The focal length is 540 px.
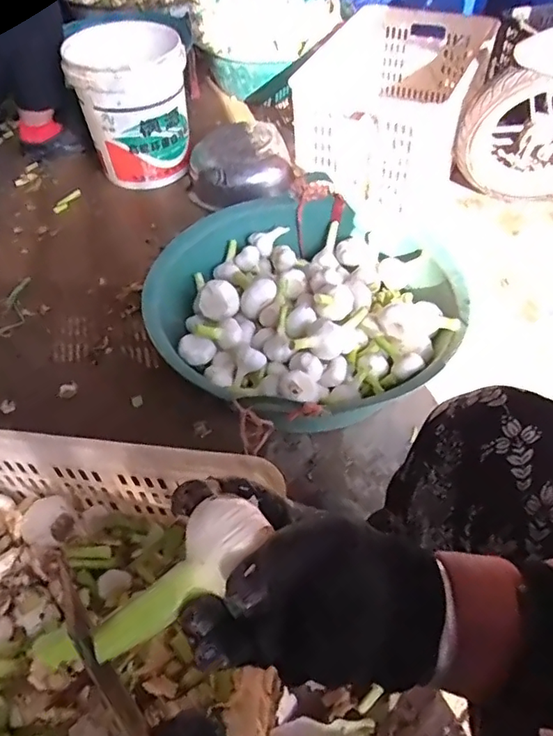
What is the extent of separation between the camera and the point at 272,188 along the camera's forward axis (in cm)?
145.6

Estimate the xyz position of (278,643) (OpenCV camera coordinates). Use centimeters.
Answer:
(0.1, 13.6, 26.5)

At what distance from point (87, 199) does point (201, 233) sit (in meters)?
0.62

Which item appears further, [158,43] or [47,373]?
[158,43]

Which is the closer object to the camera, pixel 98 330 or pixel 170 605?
pixel 170 605

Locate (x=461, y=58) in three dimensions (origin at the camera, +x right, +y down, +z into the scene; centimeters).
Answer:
(57.7, -96.6, 168.1)

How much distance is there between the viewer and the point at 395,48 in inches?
66.21

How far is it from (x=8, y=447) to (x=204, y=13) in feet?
6.12

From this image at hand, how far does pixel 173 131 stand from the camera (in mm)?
1471

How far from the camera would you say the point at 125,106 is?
1.34 meters

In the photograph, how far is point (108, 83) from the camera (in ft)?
4.24

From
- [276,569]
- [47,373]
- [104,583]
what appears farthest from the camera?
[47,373]

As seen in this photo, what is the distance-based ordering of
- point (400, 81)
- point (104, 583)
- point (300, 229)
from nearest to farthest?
point (104, 583) → point (300, 229) → point (400, 81)

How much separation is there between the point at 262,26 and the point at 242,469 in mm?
1800

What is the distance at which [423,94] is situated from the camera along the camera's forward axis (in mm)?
1826

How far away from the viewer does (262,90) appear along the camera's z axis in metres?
1.88

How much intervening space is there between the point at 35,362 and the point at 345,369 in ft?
2.10

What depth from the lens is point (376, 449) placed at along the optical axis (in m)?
0.94

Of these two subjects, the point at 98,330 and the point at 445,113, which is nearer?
the point at 98,330

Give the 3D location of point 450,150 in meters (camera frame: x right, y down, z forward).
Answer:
(0.455, -0.570, 1.411)

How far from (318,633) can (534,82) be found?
137.6cm

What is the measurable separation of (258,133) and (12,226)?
71.1 cm

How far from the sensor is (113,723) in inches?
20.31
